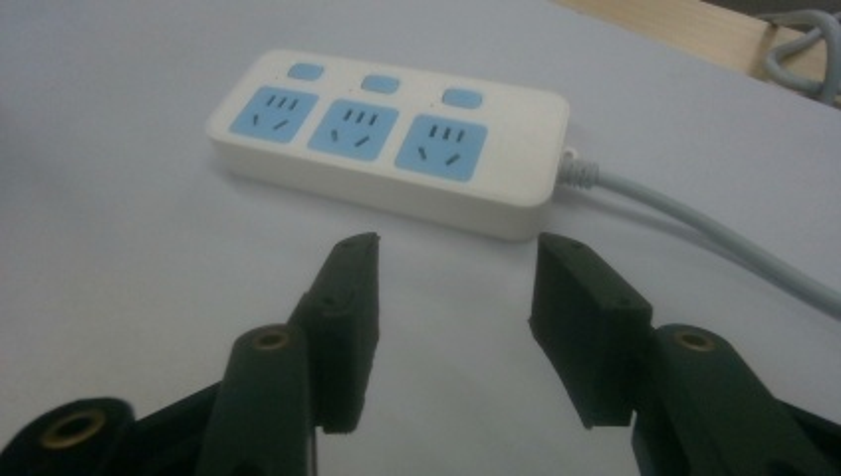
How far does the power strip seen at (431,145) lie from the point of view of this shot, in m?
Close to 0.192 m.
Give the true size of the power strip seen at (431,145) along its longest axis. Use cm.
Somewhere around 16.4 cm.
